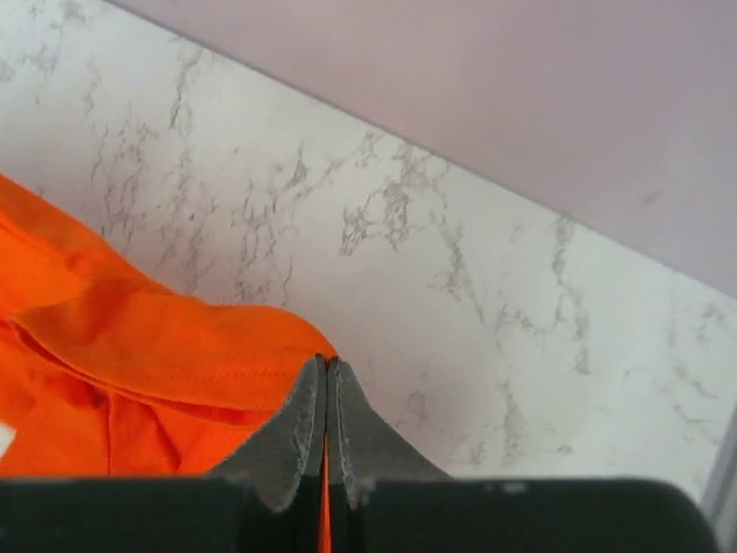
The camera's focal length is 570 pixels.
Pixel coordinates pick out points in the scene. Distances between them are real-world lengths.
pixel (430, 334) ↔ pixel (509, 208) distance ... 14.9 centimeters
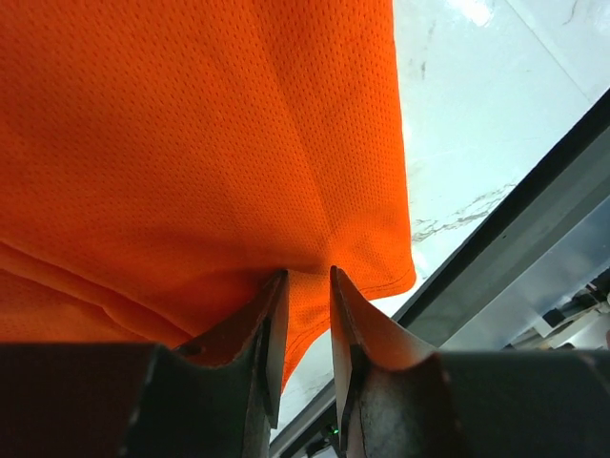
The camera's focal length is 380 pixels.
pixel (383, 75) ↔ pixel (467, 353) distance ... 8.5 centimeters
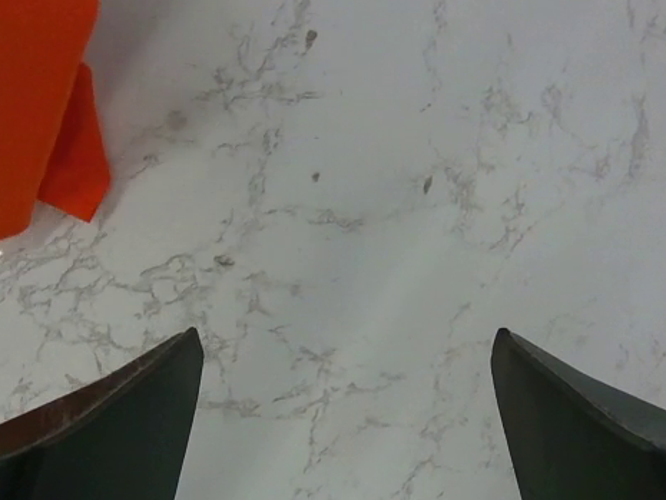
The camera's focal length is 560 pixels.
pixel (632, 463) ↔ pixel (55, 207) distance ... 34.7 centimeters
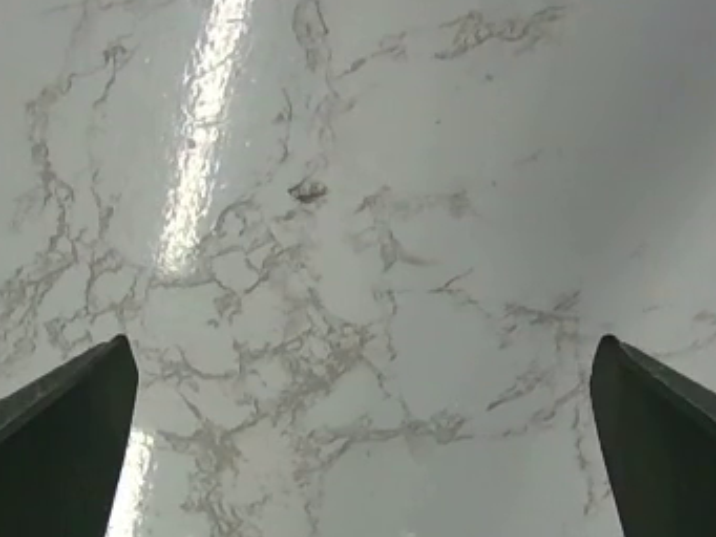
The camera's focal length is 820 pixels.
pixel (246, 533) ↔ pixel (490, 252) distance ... 15.6 centimeters
